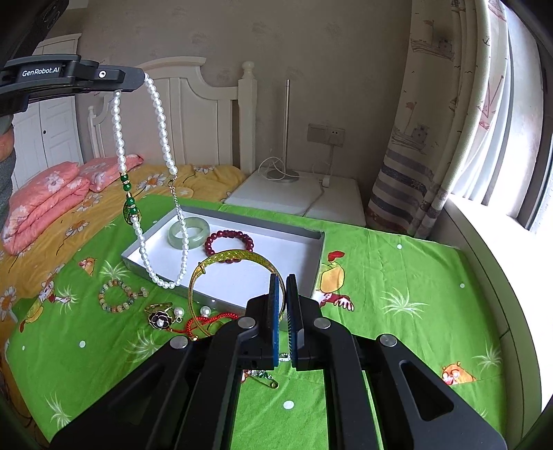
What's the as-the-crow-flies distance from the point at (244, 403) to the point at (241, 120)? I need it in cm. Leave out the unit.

106.4

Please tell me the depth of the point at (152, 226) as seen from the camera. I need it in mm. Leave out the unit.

341

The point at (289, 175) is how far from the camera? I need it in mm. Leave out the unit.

961

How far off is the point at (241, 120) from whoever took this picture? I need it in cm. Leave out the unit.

94.2

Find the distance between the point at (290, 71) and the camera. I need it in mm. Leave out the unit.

802

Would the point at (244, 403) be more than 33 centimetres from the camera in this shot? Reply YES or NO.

NO

